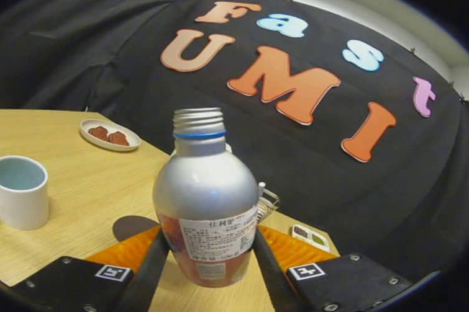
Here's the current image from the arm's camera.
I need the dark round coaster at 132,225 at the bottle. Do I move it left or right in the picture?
right
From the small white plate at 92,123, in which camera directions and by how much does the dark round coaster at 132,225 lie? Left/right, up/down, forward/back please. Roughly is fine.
241 mm to the right / 263 mm down / 269 mm back
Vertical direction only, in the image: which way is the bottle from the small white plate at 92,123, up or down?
down
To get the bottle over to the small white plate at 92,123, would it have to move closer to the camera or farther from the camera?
farther
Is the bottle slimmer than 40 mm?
no
